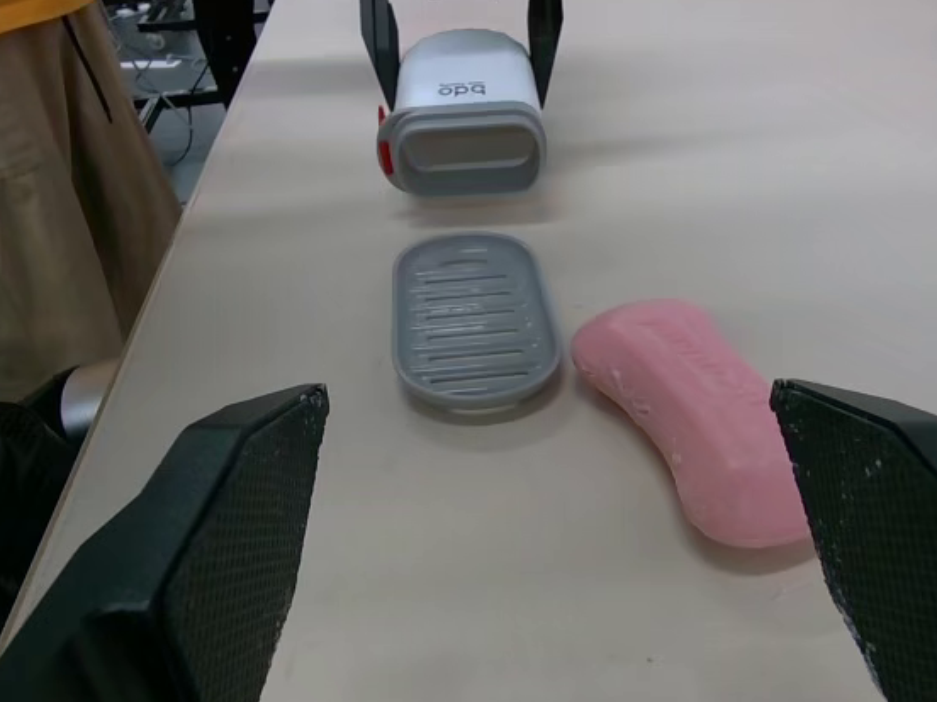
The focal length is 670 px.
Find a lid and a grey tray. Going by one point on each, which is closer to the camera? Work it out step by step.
Lid: at (481, 148), depth ≈ 28.2 cm
Grey tray: at (474, 323), depth ≈ 21.7 cm
Depths: 21.7 < 28.2
Closer to the camera: grey tray
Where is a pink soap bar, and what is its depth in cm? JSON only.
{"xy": [654, 355], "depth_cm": 18.1}
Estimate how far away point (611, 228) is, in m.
0.278
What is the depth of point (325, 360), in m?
0.222
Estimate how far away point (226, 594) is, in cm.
6.6
